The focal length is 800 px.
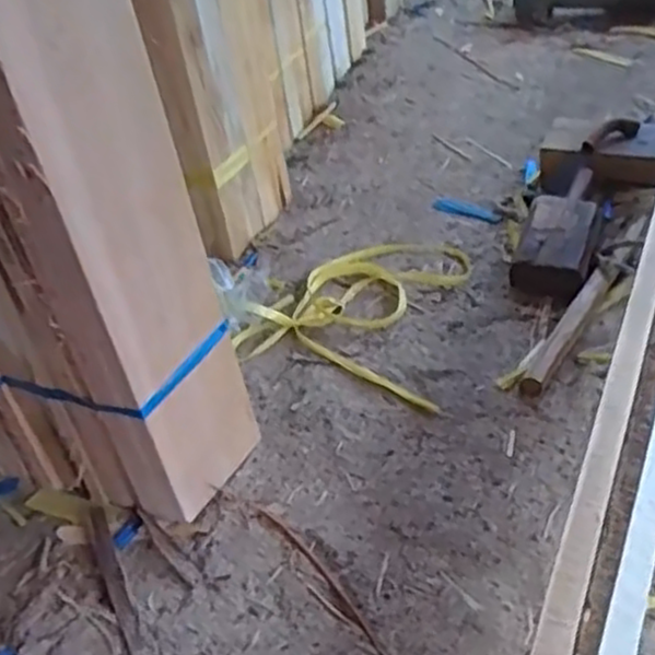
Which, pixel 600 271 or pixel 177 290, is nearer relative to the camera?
pixel 177 290

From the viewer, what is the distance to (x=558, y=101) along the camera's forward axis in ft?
5.962

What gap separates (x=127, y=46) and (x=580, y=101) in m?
1.303

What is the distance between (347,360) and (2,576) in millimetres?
575

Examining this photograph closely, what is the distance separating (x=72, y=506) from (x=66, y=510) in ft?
0.035

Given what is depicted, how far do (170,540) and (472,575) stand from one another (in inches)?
15.65

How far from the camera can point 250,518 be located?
1.062m

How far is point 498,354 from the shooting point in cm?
124.6

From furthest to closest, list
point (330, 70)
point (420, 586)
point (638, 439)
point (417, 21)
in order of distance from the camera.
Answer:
point (417, 21) → point (330, 70) → point (420, 586) → point (638, 439)

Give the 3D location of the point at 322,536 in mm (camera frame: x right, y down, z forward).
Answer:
(-6, 267, 1030)

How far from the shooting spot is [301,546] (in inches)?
40.16

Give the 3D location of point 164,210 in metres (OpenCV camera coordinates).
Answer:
(-0.182, -0.131, 0.910)

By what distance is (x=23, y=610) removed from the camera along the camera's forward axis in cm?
102.0

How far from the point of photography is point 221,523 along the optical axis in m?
1.068

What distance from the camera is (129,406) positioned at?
0.931 metres

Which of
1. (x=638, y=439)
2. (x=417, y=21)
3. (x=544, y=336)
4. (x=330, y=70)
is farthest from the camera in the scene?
(x=417, y=21)

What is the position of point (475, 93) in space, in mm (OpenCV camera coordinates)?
(346, -547, 1867)

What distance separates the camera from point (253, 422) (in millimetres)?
1160

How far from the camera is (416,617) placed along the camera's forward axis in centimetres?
92.4

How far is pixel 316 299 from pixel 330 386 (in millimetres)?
223

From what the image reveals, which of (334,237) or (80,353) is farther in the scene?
(334,237)

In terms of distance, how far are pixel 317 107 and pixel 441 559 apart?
1328 millimetres
